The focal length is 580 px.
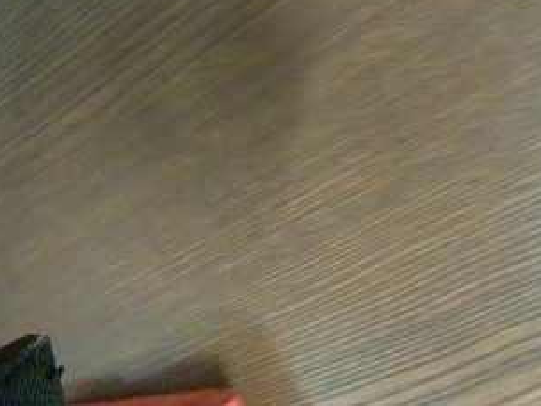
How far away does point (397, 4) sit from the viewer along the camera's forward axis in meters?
0.19

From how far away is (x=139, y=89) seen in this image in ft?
0.77

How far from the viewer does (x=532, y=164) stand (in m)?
0.19

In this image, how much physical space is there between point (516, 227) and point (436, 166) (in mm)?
35

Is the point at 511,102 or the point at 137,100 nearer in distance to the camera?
the point at 511,102

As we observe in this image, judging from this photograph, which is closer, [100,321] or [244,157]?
[244,157]

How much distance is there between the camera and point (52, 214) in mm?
263

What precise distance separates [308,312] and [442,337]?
5.2 cm

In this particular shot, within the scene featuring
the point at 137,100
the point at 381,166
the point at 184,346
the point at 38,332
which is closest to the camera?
the point at 381,166

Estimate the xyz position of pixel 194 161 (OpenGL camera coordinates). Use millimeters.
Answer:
(-29, 17, -233)

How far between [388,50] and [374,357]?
0.381ft

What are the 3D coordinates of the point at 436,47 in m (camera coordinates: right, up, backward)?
(0.057, 0.053, -0.190)

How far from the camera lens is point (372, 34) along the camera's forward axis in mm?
197

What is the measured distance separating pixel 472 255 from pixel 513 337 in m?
0.03

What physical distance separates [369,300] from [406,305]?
0.047ft

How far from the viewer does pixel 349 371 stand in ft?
0.76

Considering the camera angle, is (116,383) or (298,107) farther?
(116,383)

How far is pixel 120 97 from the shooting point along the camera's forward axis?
238mm

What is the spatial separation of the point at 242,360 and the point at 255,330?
0.050 feet

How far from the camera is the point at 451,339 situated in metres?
0.21

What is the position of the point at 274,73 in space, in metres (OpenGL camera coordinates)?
(0.002, 0.048, -0.212)

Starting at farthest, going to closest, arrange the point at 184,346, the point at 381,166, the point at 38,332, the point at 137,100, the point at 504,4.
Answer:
the point at 38,332 → the point at 184,346 → the point at 137,100 → the point at 381,166 → the point at 504,4

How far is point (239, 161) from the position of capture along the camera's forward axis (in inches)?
8.89
